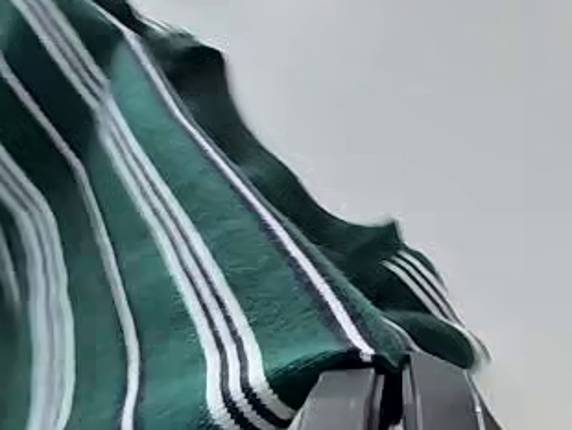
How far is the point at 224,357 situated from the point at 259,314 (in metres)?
0.01

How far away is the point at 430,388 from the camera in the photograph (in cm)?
7.9

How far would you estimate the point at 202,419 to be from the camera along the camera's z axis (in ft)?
0.36

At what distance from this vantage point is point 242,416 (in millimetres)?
105

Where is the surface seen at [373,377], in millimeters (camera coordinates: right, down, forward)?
(13, 26, 86)

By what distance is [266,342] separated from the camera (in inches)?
4.41

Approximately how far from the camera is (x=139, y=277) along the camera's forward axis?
0.531 ft

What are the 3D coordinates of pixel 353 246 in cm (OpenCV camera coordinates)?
(2.3, 1.0, 19.3)

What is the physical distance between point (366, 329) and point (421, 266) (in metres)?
0.10

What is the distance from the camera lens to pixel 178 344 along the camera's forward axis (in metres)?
0.13

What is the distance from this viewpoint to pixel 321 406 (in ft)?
0.26

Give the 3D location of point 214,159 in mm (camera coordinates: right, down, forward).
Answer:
(-19, -15, 173)

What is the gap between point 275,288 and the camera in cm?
12.3

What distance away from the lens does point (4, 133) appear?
23.2cm
